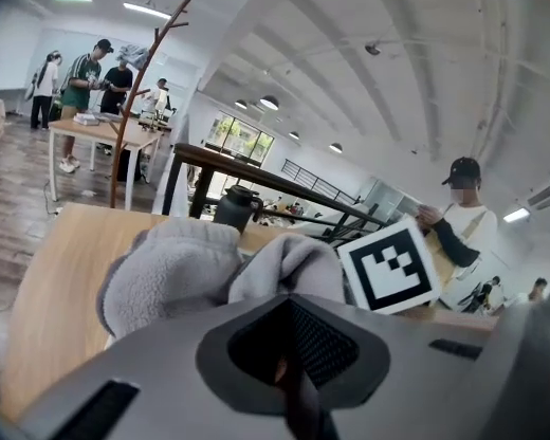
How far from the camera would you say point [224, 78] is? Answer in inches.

162.9 inches

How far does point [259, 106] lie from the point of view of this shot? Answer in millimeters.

5317 millimeters

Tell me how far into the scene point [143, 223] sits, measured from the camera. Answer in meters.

0.476 meters

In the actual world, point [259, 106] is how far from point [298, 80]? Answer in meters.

2.204 meters

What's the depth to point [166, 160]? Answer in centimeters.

288.3 centimeters

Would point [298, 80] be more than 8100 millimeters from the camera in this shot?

no

